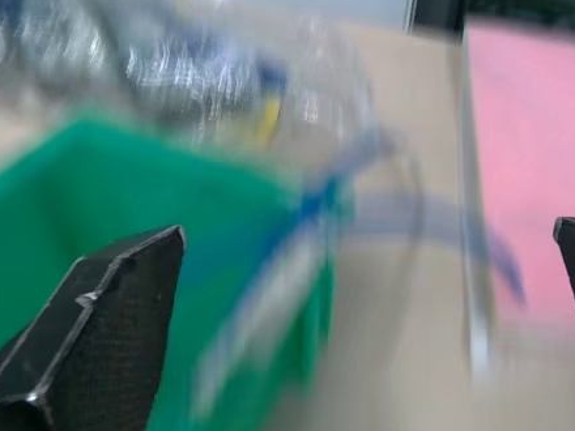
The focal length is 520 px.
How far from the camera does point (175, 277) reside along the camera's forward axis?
9.8cm

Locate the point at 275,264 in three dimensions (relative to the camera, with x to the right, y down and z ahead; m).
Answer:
(-0.003, 0.014, 0.147)

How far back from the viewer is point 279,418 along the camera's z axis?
190mm

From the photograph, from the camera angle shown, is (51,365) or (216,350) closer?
(51,365)

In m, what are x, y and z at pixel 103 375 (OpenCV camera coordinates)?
(-0.023, 0.020, 0.068)

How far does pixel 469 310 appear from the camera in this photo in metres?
0.229

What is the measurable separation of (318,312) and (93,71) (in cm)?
21.6

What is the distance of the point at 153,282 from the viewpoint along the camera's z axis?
0.086 m

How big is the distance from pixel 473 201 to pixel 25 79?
284 millimetres

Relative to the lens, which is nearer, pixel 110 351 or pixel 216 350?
pixel 110 351

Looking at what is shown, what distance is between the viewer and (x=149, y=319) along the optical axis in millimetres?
84

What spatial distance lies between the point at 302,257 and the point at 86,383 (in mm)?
91

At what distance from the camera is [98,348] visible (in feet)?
0.221

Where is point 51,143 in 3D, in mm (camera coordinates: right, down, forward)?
(-87, -27, 195)

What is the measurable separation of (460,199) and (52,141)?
0.206m

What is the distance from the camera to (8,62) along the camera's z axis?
32.7 cm

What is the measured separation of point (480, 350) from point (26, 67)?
304mm

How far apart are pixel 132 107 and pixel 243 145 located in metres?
0.074

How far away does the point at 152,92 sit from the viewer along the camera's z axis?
0.303m

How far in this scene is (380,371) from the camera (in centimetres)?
20.6
